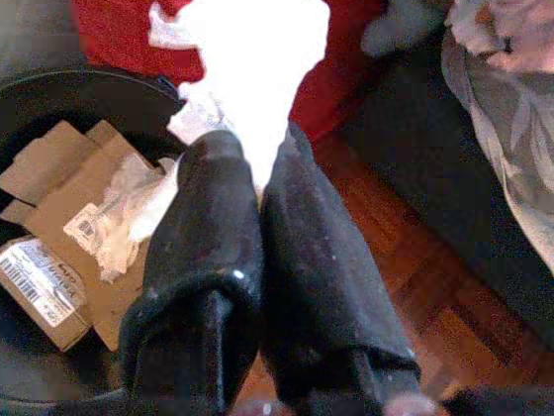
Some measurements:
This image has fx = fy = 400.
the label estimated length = 9.3 centimeters
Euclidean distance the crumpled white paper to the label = 40.6 centimeters
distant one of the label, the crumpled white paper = The label
